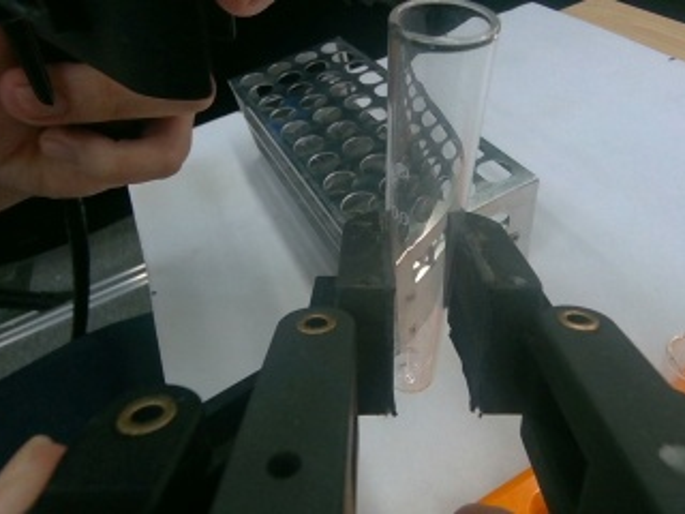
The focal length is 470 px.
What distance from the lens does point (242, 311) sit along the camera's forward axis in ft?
1.022

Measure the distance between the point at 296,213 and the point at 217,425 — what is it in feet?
1.003

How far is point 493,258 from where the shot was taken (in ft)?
0.261

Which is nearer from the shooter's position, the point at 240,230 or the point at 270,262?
the point at 270,262

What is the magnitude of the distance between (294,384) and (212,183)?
0.379 m

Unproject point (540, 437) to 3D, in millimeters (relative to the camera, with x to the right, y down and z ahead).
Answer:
(32, 29, 71)

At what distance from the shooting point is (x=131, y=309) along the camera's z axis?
1221 mm

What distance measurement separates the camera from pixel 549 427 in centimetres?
6.9

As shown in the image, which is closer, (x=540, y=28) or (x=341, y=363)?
(x=341, y=363)

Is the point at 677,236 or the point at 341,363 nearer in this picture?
the point at 341,363

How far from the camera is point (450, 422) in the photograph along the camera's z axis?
23.1 centimetres

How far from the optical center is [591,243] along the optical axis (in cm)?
28.5

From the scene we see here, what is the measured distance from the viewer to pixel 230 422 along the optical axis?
0.067 m

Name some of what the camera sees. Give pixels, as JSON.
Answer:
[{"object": "glass test tube", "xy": [429, 161]}]

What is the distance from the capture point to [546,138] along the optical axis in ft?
1.195

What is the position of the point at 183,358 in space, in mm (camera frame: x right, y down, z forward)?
(-98, 63, 298)

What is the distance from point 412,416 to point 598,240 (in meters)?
0.165

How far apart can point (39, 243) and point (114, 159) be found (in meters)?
1.404
